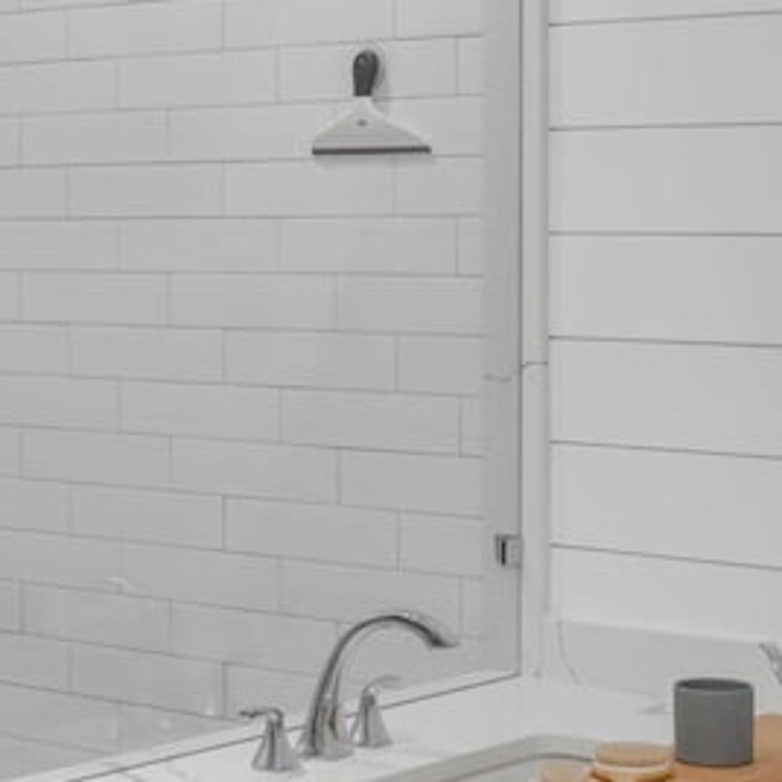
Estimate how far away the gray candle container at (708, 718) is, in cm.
289.5
